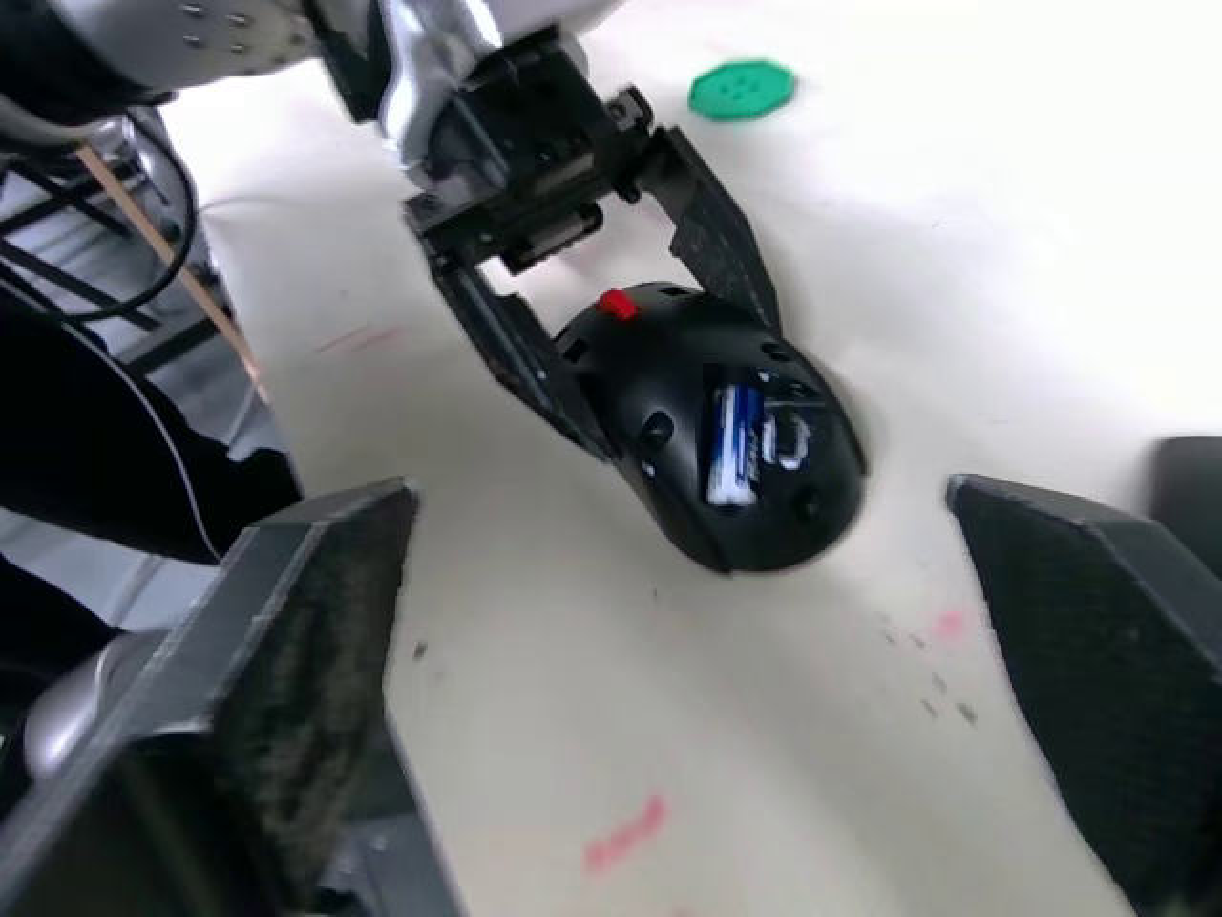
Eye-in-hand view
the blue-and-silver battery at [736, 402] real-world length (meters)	0.031
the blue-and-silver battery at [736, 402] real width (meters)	0.011
